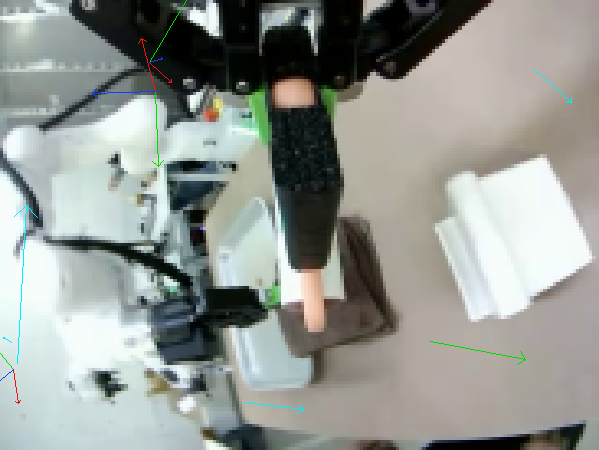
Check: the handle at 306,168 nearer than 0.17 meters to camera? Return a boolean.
True
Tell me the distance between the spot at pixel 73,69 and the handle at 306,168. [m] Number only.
3.71
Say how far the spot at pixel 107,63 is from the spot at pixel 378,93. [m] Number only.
3.40
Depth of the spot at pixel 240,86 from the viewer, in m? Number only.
0.11
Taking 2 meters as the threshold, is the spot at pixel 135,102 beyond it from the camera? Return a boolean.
False
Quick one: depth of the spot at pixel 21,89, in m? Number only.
2.60
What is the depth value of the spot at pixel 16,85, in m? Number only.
2.53
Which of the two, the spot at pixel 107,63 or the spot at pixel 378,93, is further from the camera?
spot at pixel 107,63
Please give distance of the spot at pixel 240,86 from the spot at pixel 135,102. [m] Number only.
0.77
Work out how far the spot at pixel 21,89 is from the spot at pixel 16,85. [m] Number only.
0.08
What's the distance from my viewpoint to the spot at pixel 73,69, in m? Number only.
2.72
